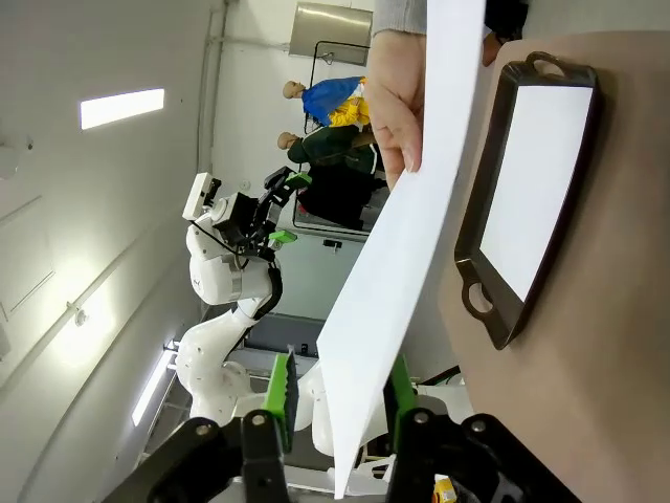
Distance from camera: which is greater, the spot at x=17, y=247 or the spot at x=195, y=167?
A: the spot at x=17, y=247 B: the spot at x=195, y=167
B
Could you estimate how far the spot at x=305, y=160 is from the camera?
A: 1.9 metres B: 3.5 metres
B
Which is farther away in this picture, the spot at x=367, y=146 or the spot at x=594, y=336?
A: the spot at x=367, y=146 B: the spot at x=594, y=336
A
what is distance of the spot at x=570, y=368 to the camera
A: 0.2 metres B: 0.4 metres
B
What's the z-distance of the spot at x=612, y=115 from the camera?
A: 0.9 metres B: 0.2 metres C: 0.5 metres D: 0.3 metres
D
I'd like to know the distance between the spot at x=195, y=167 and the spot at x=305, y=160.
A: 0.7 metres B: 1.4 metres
B
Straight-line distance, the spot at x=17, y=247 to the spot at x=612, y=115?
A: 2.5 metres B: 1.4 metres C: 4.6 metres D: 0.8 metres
A
